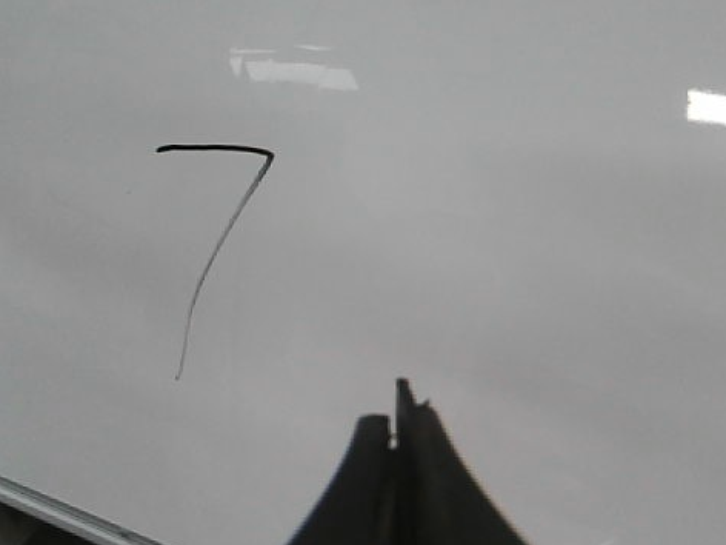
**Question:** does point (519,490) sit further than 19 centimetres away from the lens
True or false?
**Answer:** true

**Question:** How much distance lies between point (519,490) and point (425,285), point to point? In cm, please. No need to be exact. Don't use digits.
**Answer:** eleven centimetres

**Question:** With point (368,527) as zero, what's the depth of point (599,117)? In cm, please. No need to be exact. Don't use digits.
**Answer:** twenty-five centimetres

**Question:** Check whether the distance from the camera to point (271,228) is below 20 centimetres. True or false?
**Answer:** false

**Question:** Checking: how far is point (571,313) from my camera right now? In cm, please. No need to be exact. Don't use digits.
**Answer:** thirty-four centimetres

